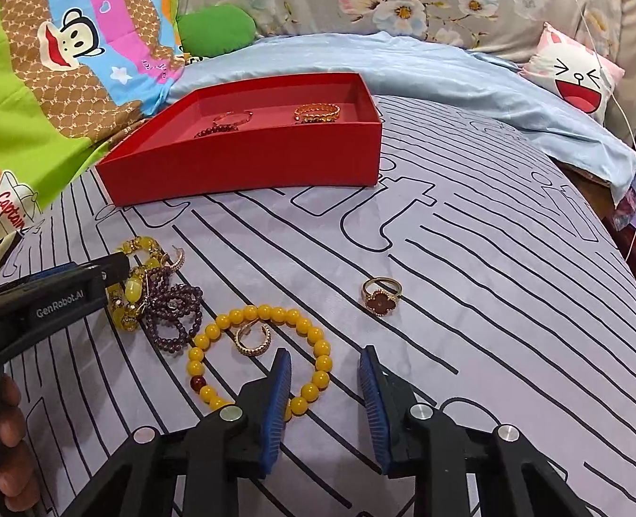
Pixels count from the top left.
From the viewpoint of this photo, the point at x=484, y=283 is 5.8 inches away.
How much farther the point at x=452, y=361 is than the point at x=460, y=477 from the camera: 2.9 inches.
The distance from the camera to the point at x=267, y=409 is 3.0 inches.
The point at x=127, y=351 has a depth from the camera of 5.1 inches.
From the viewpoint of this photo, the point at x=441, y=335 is 5.1 inches away.
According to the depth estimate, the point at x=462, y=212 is 7.5 inches from the camera.
